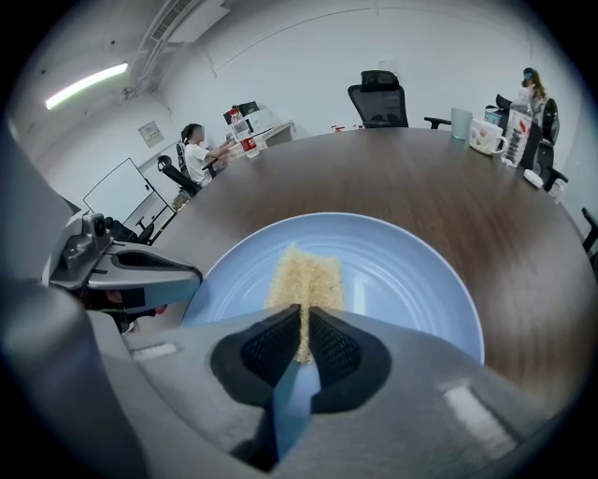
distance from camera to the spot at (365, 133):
17.3 inches.
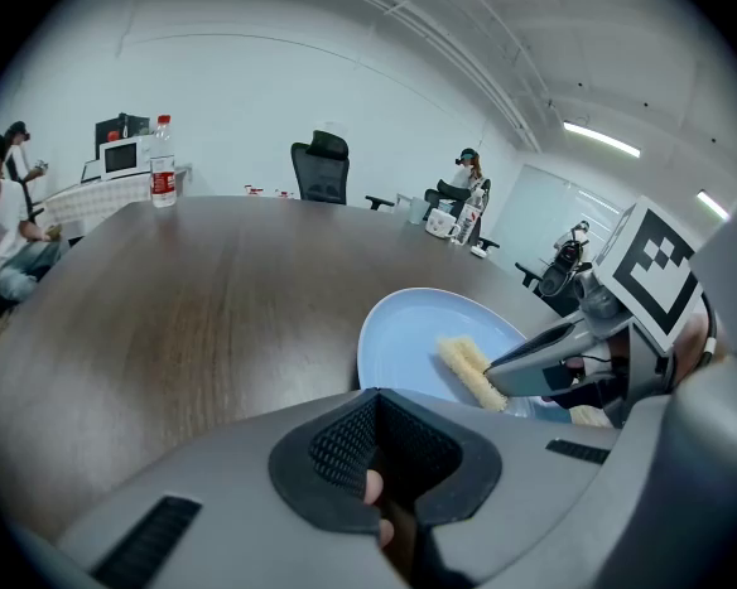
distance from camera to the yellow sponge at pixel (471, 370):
6.8 inches.
